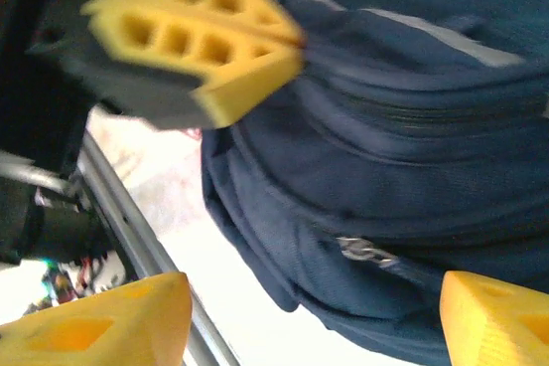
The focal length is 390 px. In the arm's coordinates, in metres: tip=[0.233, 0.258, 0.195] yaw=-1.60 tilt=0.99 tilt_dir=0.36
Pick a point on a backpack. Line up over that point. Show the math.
Backpack: at (449, 133)
Spot straight below the gripper: (401, 302)
Gap right in the image ≈ 0.031 m
Gap up in the image ≈ 0.047 m
Image right, in the arm's axes = (cos(yaw), sin(yaw)) = (cos(-1.60), sin(-1.60)) = (-0.029, -1.000)
Image up, in the arm's axes = (-sin(yaw), cos(yaw)) = (1.000, -0.029)
Move = gap right × image right + gap up × image up = 0.031 × (-0.029, -1.000) + 0.047 × (1.000, -0.029) = (0.046, -0.032) m
Target = tip + move = (0.233, 0.258) + (0.046, -0.032) = (0.279, 0.226) m
Length of the move = √(0.046² + (-0.032)²) = 0.056 m
Already lined up (within 0.02 m)? 0.056 ≥ 0.02, so no
